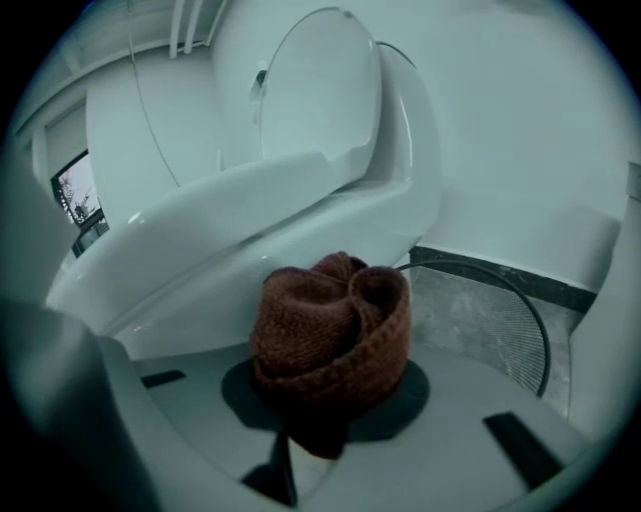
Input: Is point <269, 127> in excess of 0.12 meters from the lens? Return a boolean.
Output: true
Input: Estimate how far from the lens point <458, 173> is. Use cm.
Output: 34.3 centimeters
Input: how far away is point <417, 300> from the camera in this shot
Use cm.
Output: 46.6 centimeters
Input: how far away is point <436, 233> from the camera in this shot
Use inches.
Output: 19.5 inches
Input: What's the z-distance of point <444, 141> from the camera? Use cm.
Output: 32.2 centimeters
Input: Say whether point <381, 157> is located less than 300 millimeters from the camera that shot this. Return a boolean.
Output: true
